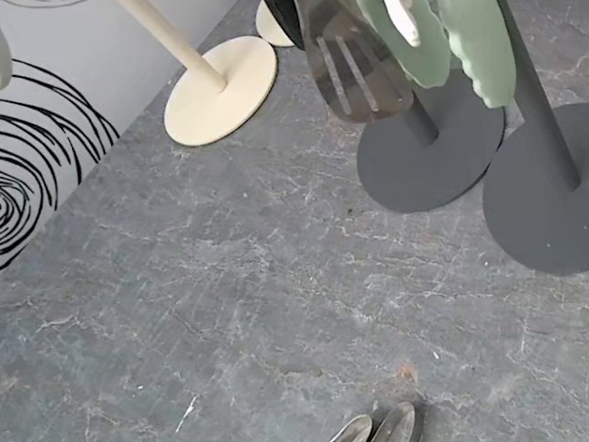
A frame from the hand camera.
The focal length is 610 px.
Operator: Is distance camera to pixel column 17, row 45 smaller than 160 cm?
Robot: Yes
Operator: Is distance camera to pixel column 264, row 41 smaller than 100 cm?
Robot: Yes
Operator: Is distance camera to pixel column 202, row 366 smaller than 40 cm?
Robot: No
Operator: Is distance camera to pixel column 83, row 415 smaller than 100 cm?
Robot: Yes
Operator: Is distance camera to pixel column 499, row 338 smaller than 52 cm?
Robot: Yes
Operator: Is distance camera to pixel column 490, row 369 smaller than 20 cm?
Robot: No
